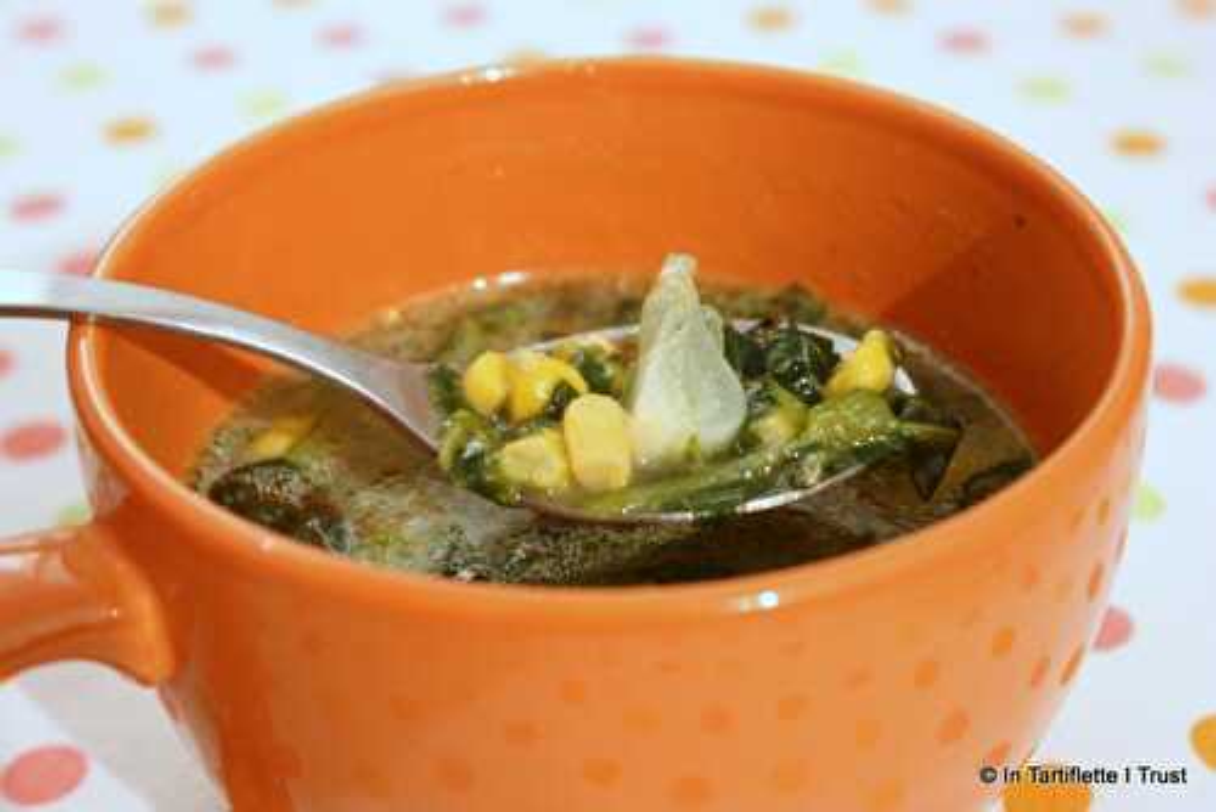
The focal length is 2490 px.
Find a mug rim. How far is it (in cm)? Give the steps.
Position in the image: (623, 596)
Edges: (98, 450), (1149, 341)
Size in pixels = √((1149 − 98)² + (450 − 341)²) = 1057 px
Physical size ≈ 9.9 cm
Depth = focal length × physical size / size in pixels = 2490 × 9.9 / 1057 = 23.3 cm
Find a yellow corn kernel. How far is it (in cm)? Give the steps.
Position in the image: (599, 443)
Edges: (587, 395), (609, 489)
Size in pixels = √((609 − 587)² + (489 − 395)²) = 97 px
Physical size ≈ 1.1 cm
Depth = focal length × physical size / size in pixels = 2490 × 1.1 / 97 = 28.2 cm
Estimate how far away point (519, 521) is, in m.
0.296
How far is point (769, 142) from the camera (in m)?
0.332
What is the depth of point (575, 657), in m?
0.229
